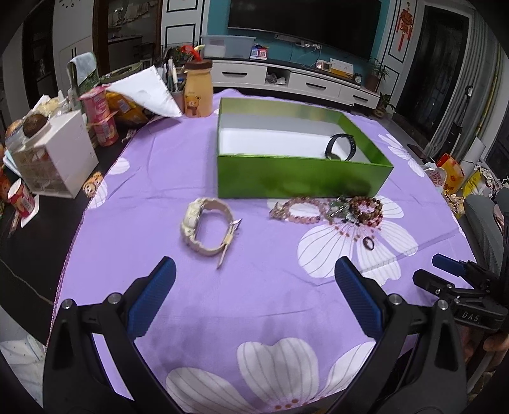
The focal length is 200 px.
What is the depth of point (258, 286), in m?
0.192
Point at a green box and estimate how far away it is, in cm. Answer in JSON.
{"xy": [244, 175], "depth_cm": 23.6}
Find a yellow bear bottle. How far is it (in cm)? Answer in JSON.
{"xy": [198, 91], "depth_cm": 37.7}
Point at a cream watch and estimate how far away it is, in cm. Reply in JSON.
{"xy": [190, 223], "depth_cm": 19.1}
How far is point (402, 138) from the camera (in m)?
1.840
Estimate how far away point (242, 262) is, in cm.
20.9
